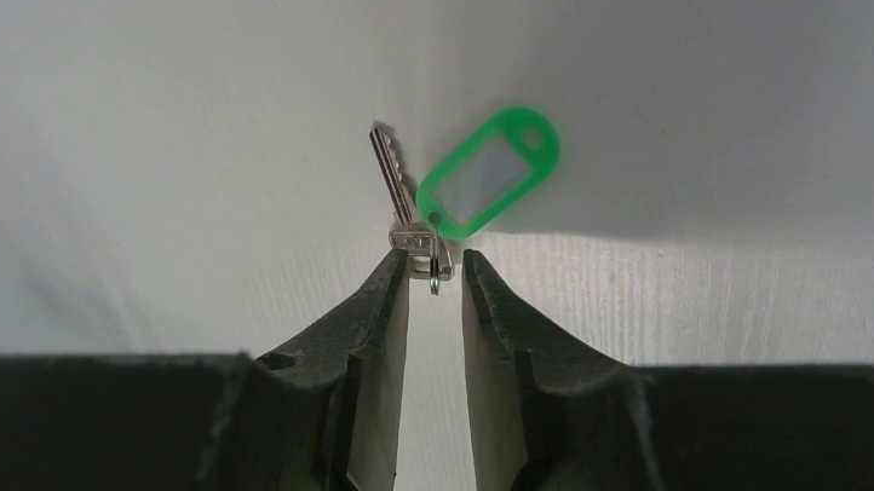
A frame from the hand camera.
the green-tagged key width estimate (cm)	2.2
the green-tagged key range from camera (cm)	14.5
